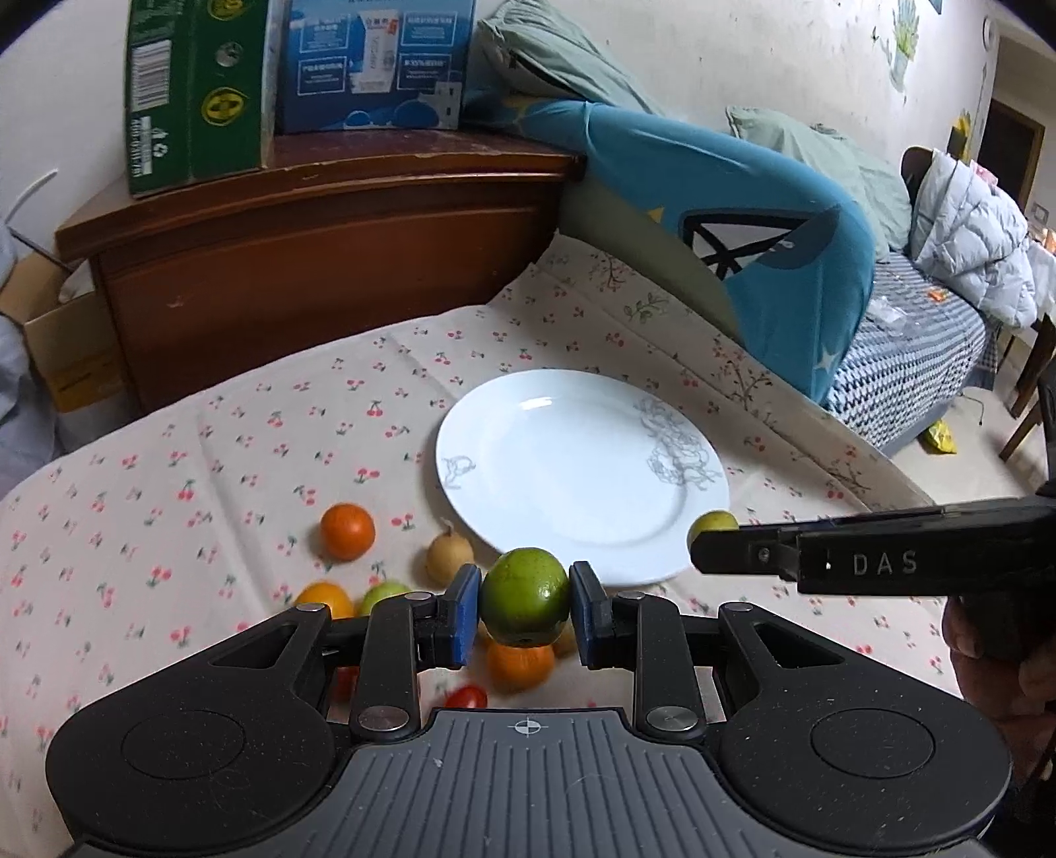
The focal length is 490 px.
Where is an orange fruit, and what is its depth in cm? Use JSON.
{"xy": [346, 528], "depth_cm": 25.7}
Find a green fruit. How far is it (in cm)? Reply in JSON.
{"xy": [526, 594], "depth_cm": 13.2}
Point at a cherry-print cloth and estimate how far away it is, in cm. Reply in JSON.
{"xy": [159, 540], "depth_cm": 24.4}
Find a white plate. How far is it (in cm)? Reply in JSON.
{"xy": [577, 466], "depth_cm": 34.7}
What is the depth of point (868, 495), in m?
0.336
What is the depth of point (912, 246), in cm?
119.5
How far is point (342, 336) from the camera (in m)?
0.450
